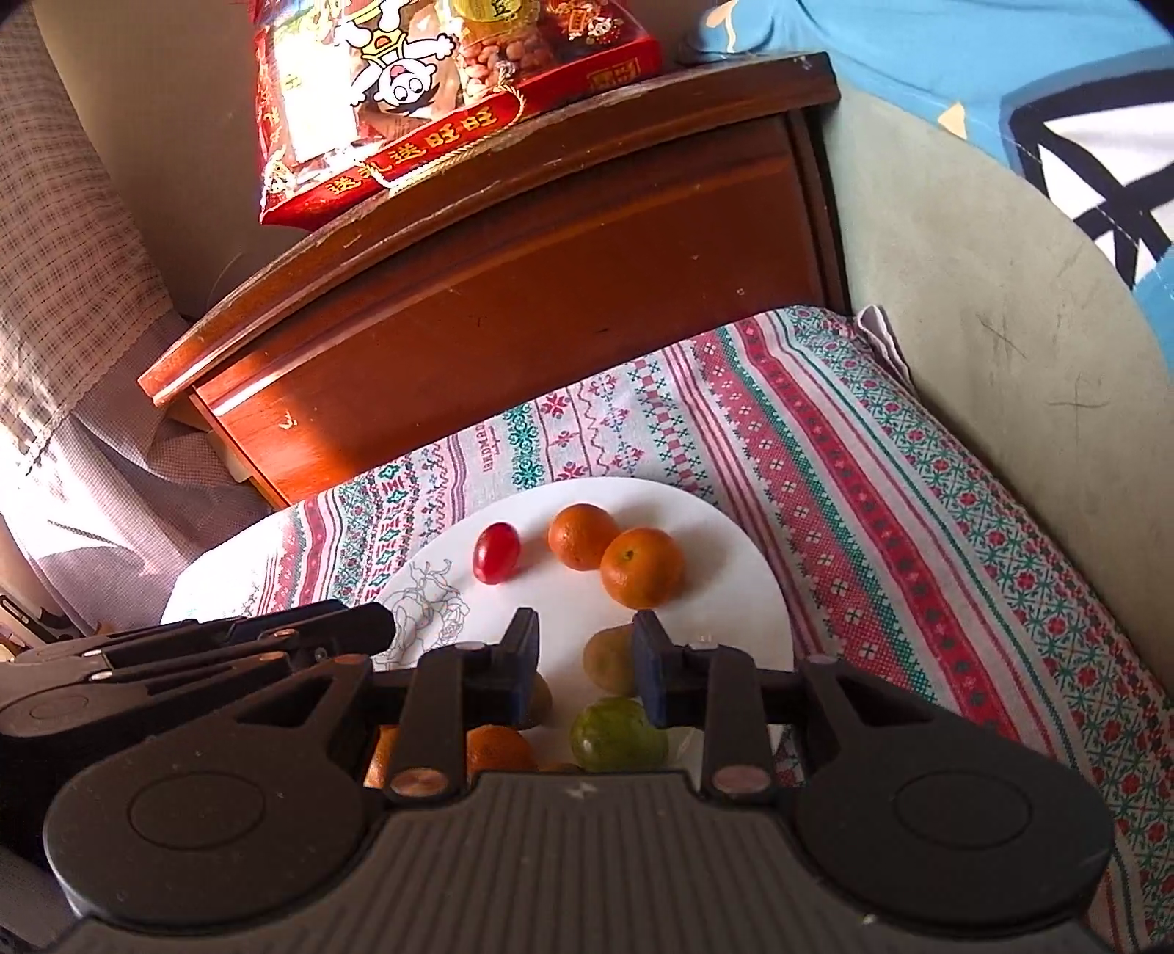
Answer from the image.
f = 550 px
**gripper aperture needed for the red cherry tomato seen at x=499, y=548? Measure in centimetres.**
2.1 centimetres

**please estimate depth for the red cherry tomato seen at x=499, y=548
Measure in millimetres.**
249 millimetres

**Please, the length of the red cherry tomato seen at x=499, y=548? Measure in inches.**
1.1 inches

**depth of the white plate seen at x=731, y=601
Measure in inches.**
7.7 inches

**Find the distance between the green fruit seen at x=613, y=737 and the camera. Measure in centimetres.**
15.5 centimetres

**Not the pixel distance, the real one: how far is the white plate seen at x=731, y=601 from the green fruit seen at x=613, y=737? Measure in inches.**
2.7 inches

